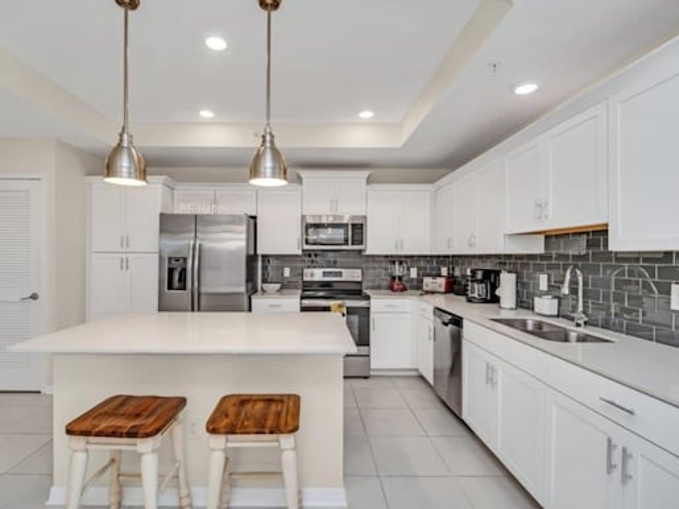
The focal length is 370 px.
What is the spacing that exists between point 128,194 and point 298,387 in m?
3.10

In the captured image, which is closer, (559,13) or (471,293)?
(559,13)

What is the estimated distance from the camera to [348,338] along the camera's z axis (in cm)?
187

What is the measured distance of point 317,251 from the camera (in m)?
4.63

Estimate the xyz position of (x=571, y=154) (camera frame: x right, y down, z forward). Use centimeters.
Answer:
(131, -56, 221)

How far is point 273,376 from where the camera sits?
1992 mm

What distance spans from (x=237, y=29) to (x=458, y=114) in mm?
1713

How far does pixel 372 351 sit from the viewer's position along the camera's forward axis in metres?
4.07

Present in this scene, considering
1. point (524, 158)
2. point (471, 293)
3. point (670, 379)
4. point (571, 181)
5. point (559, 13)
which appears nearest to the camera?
point (670, 379)

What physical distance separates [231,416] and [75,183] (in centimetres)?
342

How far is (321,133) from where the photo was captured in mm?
3749

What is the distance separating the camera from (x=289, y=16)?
2084 mm

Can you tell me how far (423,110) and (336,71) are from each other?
79 centimetres

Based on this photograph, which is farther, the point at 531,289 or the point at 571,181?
the point at 531,289

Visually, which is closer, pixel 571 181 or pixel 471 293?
pixel 571 181

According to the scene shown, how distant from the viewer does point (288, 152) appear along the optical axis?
3.86 metres

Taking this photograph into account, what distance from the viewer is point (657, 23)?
6.10ft

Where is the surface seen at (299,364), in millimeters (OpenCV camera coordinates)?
(-223, 606, 2002)

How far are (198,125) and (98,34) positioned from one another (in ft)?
4.83

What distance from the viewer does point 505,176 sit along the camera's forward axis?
297 centimetres

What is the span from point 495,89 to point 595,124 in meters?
0.73

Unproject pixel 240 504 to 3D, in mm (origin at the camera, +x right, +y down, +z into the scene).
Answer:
(-537, 1349, 1923)

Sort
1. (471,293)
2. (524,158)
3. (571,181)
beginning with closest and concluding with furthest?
(571,181)
(524,158)
(471,293)
